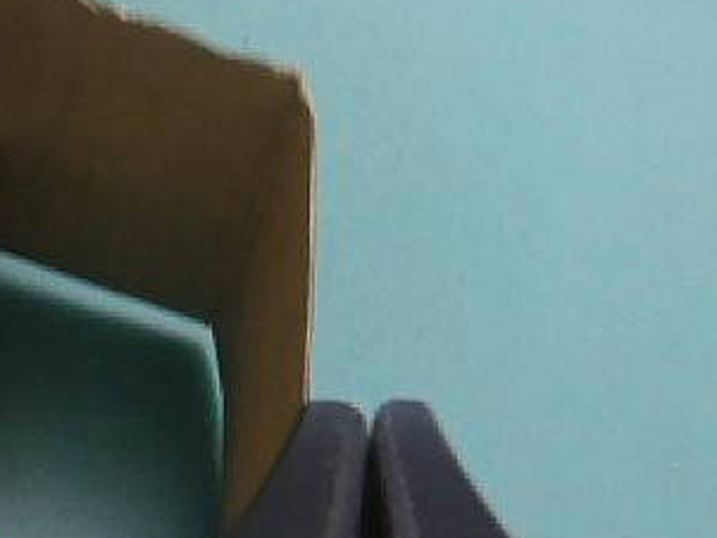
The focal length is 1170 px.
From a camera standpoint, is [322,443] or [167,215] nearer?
[322,443]

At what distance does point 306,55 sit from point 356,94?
0.032 m

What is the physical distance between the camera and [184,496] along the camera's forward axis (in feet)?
1.477

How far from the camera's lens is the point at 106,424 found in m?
0.456

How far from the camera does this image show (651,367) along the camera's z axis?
53.6cm

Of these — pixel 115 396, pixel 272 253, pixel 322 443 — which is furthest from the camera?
pixel 115 396

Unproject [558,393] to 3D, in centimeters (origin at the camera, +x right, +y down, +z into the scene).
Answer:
(8.7, 5.4, 51.7)

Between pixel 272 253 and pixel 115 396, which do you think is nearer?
pixel 272 253

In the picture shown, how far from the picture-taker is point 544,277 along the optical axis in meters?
0.547

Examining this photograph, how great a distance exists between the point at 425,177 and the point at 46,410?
0.681 ft

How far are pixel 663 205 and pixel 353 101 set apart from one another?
163mm

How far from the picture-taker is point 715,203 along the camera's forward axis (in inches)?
23.51

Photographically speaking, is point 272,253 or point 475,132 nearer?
point 272,253

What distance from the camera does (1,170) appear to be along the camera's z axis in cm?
41.0

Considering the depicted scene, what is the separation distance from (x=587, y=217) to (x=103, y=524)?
0.888ft

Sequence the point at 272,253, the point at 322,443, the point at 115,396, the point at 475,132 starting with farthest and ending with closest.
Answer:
the point at 475,132 > the point at 115,396 > the point at 272,253 > the point at 322,443

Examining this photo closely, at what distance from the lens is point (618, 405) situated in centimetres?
52.2

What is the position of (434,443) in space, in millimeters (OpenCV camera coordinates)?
(7, 16, 109)

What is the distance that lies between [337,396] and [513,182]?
15.1 centimetres

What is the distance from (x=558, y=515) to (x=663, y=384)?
8.6 cm

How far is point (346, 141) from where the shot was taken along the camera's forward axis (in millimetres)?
556

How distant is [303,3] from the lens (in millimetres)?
595

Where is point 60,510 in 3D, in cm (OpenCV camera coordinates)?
(-10.8, 8.7, 43.5)
